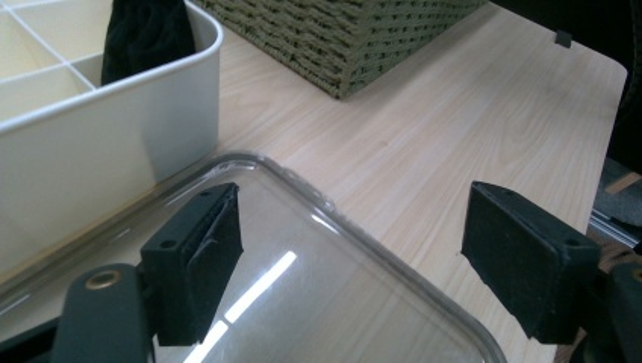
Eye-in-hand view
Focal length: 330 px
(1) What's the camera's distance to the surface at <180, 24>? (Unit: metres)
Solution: Approximately 0.164 m.
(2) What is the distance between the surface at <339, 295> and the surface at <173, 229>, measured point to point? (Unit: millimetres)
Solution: Approximately 116 mm.
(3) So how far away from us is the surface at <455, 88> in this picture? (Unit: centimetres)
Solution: Approximately 31.4 cm.
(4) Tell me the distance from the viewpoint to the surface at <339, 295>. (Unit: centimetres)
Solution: Approximately 16.9 cm.
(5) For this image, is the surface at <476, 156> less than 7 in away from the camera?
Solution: No.
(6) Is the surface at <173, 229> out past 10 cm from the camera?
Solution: No.
